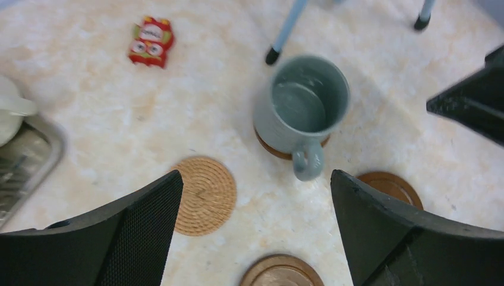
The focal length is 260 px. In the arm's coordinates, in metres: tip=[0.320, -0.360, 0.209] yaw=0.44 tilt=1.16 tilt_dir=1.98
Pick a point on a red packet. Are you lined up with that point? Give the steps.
Red packet: pixel (153, 34)
Going straight down, the gripper lands at: (248, 199)
Error right in the image ≈ -0.139 m
Error up in the image ≈ 0.227 m
Image right, in the arm's axes = (cos(yaw), sin(yaw)) = (cos(0.44), sin(0.44)) = (0.905, 0.426)
Image up, in the arm's axes = (-sin(yaw), cos(yaw)) = (-0.426, 0.905)
Move = error right × image right + error up × image up = -0.139 × (0.905, 0.426) + 0.227 × (-0.426, 0.905) = (-0.222, 0.146) m
New position = tip + move = (0.320, -0.360) + (-0.222, 0.146) = (0.098, -0.214) m
Distance to move = √((-0.222)² + 0.146²) = 0.266 m
Lined up (within 0.02 m)? 0.266 ≥ 0.02, so no
